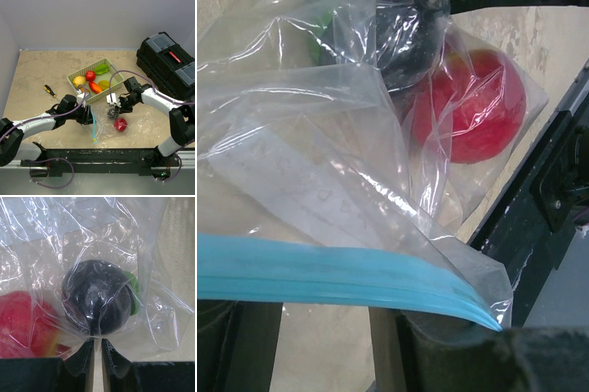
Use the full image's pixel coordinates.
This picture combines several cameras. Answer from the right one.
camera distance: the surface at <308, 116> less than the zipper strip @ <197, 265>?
No
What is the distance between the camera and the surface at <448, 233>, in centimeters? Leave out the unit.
29.9
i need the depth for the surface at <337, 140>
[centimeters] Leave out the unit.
21.3
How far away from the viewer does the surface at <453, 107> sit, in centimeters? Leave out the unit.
21.9
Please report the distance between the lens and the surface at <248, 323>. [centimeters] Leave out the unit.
8.0
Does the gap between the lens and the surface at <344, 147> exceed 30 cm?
No
